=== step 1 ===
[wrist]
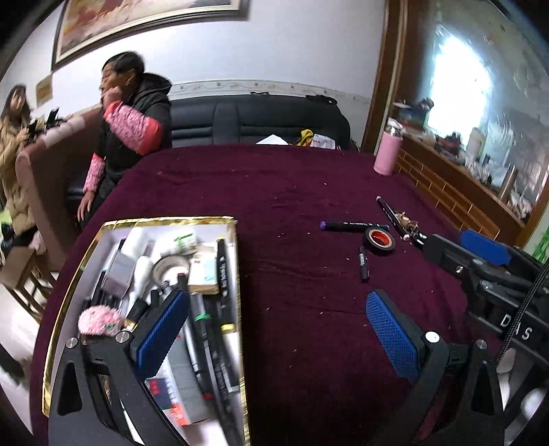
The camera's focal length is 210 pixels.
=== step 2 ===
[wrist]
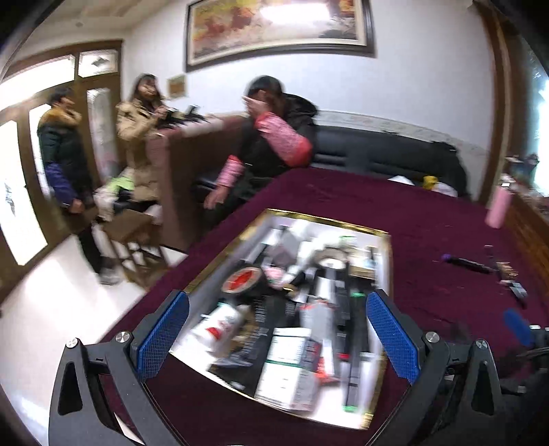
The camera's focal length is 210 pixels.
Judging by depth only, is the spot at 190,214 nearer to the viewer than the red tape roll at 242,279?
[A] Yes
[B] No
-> [B] No
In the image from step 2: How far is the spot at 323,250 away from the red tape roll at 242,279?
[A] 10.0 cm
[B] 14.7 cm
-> [B] 14.7 cm
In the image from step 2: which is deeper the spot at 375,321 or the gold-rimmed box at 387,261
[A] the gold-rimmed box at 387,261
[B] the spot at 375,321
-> [A] the gold-rimmed box at 387,261
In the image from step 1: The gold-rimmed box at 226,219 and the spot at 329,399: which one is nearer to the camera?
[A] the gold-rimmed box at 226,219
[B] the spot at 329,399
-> [B] the spot at 329,399
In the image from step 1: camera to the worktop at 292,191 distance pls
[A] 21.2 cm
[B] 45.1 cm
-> [B] 45.1 cm
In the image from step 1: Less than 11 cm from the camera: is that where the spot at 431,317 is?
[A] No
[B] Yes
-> [A] No
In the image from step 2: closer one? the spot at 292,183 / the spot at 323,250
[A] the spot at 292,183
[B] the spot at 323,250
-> [B] the spot at 323,250
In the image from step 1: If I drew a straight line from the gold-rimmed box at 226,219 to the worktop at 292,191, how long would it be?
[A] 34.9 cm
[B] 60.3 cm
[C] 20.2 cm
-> [C] 20.2 cm
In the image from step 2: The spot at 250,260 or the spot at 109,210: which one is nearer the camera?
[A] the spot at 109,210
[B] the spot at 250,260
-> [B] the spot at 250,260
